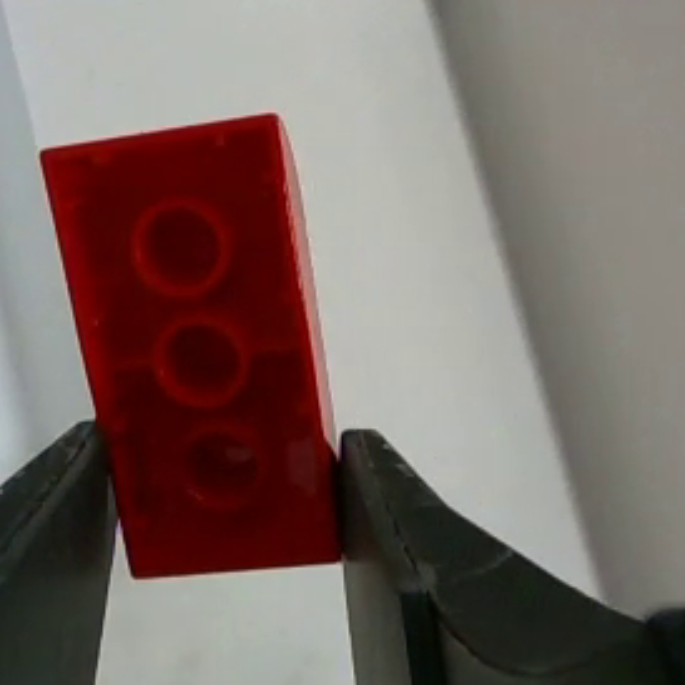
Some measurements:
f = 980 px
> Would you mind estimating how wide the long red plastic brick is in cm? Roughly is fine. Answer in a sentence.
The long red plastic brick is approximately 3 centimeters in width.
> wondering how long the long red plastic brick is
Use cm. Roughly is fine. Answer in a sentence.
End to end, the long red plastic brick spans about 6 centimeters.
